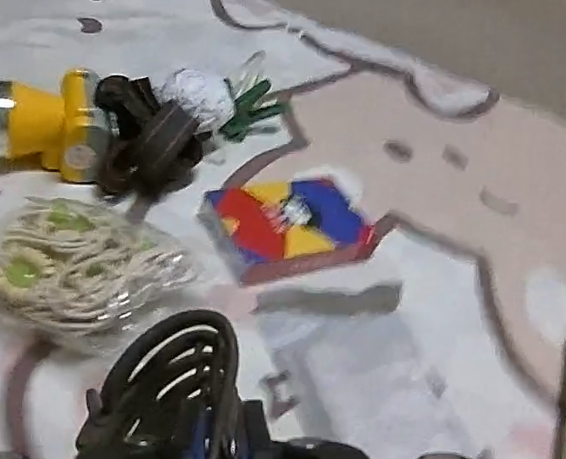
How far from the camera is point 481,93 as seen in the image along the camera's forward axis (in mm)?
567

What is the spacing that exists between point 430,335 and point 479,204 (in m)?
0.151

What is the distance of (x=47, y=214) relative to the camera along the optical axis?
287 mm

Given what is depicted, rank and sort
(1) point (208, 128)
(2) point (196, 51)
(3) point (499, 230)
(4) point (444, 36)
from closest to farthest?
(1) point (208, 128) < (3) point (499, 230) < (2) point (196, 51) < (4) point (444, 36)

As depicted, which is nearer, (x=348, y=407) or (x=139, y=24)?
(x=348, y=407)

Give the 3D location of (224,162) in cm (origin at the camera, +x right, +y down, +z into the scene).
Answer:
(-3.8, -4.4, 41.3)

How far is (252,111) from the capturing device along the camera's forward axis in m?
0.438

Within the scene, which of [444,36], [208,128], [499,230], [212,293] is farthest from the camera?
[444,36]

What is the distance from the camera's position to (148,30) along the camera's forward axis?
532 mm

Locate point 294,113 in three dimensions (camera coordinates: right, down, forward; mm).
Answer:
(9, -89, 479)

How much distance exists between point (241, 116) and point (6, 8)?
0.258 meters

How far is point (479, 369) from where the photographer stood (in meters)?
0.329

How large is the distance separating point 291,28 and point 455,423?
1.378ft

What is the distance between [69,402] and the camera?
247mm

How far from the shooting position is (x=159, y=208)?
364 mm

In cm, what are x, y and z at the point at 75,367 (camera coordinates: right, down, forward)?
(-9.0, 6.0, 26.1)

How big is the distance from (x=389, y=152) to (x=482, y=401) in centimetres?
21.8

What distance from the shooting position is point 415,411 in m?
0.276

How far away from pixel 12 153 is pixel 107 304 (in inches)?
5.93

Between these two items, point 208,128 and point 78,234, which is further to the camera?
point 208,128

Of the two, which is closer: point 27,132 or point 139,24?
point 27,132

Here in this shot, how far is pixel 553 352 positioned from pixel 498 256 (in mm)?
82

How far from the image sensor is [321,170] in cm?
43.2
